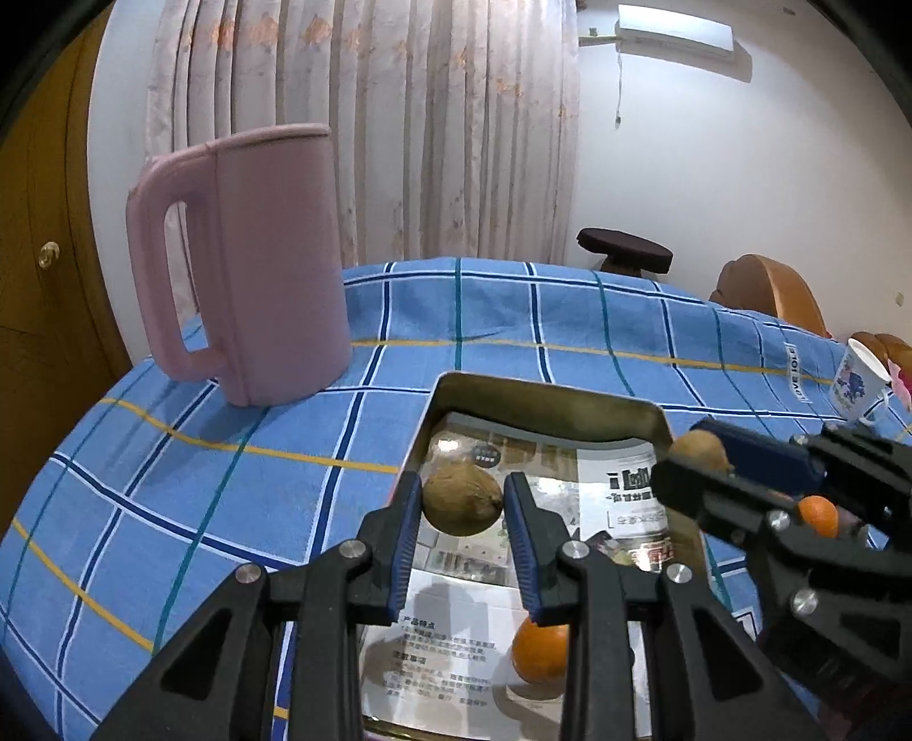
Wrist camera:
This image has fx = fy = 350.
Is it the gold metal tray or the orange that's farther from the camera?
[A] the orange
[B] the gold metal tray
B
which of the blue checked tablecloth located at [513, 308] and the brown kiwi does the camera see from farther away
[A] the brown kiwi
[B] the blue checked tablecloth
B
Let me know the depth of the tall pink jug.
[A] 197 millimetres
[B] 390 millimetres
A
